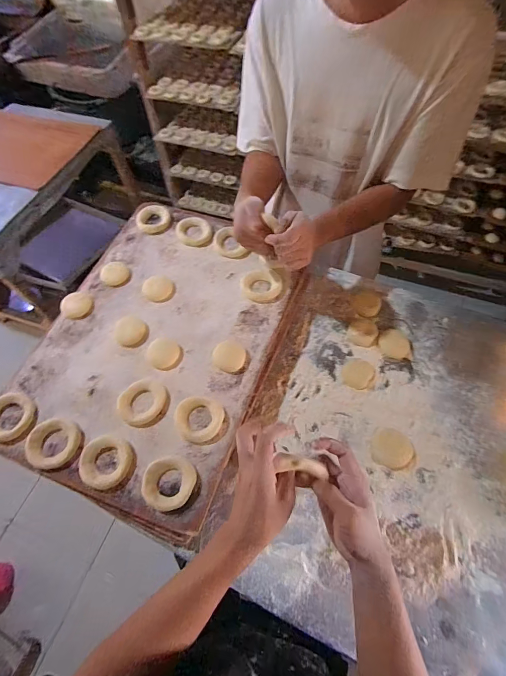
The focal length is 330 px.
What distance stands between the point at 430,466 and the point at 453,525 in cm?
8.7

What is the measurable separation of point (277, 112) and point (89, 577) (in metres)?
1.650

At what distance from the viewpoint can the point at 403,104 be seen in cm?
58.6

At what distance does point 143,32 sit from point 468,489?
5.944 feet

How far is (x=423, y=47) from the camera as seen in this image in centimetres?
53.3

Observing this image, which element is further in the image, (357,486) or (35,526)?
(35,526)

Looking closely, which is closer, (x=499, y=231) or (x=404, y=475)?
(x=404, y=475)

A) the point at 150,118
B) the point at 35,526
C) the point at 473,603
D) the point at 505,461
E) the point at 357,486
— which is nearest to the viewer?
the point at 357,486

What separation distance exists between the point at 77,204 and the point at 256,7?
5.855 ft

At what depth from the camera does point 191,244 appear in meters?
0.738

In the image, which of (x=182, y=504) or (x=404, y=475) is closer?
(x=182, y=504)

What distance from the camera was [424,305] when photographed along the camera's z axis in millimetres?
716

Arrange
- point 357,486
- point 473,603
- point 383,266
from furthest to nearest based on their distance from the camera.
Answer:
point 383,266
point 473,603
point 357,486

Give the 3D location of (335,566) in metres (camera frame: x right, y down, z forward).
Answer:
(0.122, 0.338, 0.492)

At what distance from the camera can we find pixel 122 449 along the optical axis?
534 mm

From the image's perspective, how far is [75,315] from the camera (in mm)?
682

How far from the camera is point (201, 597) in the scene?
36.4cm

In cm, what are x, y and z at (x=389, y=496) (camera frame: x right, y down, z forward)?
(22.2, 25.8, 54.1)

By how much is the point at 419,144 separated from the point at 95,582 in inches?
67.24

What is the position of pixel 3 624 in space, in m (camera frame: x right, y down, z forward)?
(-0.901, 1.035, 1.200)

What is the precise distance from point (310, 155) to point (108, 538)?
1519mm

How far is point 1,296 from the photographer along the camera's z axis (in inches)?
72.51

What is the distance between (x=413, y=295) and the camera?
28.79 inches
